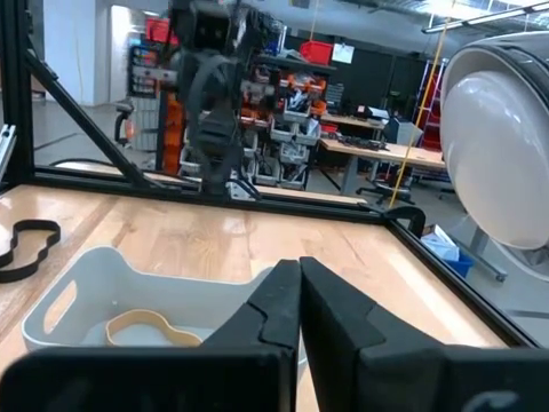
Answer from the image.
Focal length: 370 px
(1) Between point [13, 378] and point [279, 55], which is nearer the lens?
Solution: point [13, 378]
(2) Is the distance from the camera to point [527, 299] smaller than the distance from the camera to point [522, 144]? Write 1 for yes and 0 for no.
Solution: 0
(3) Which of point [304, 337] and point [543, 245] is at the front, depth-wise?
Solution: point [304, 337]
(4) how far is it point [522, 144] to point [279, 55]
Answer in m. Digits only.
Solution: 2.143
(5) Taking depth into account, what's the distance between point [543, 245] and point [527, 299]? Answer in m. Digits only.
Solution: 2.785
